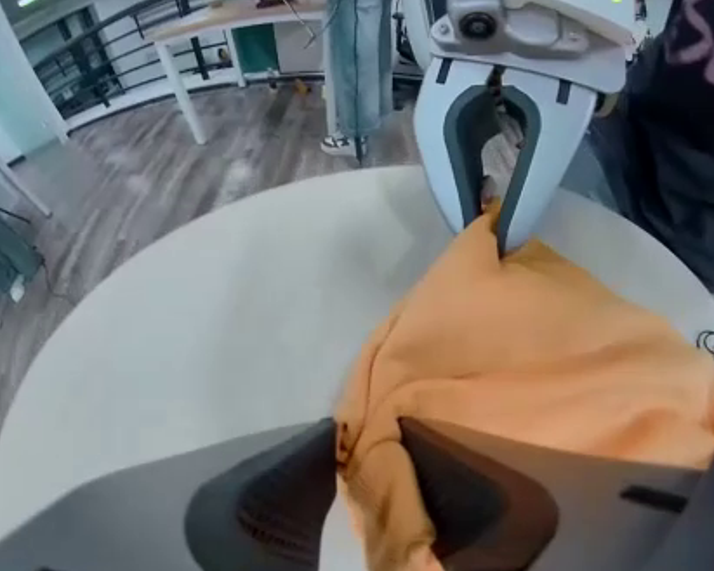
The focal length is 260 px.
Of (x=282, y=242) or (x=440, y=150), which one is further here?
(x=282, y=242)

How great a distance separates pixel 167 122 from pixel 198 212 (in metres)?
1.30

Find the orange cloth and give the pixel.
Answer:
[570,367]

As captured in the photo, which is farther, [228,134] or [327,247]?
[228,134]

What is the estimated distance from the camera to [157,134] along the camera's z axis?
5.291ft

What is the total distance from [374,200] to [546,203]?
12.8cm

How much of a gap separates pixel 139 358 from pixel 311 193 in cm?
18.1

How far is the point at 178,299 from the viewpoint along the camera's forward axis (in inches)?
6.62

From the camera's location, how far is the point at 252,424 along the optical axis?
0.438ft

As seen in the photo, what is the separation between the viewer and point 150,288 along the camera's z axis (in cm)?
17.2

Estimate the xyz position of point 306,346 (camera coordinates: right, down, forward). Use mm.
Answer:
(-30, 37, 154)

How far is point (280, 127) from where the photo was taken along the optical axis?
1.57 meters

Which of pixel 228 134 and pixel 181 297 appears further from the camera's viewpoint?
pixel 228 134

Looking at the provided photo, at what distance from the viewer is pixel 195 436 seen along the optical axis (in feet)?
0.42

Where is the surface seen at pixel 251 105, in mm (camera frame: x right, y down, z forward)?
(-821, -1402, 1731)

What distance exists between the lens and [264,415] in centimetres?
13.6

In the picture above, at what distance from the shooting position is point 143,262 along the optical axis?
182mm

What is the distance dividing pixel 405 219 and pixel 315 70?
2.45 metres
